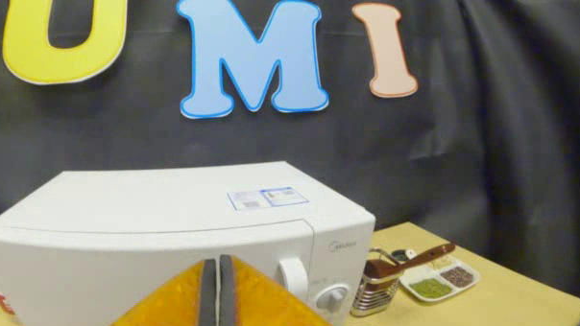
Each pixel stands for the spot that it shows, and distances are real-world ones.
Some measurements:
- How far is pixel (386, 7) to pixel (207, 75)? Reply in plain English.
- The direct distance between pixel (386, 7) and pixel (207, 75) works out to 62.5 centimetres.
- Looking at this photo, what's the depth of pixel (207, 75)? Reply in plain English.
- The photo places pixel (207, 75) at a depth of 61.7 centimetres.
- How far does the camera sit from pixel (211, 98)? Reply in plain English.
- Pixel (211, 98) sits 62.8 centimetres from the camera.
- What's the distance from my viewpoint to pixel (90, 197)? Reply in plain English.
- The photo places pixel (90, 197) at a depth of 33.8 centimetres.
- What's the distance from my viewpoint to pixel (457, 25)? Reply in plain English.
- Measured from the camera, pixel (457, 25) is 95.2 centimetres away.
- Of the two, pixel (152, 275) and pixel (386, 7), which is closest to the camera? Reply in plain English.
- From the camera's viewpoint, the closer of pixel (152, 275) and pixel (386, 7) is pixel (152, 275).
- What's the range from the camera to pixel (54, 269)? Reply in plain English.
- The estimated depth of pixel (54, 269) from the camera is 21.7 centimetres.
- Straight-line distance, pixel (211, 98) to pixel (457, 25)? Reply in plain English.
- From pixel (211, 98) to pixel (457, 25) it is 99.4 centimetres.
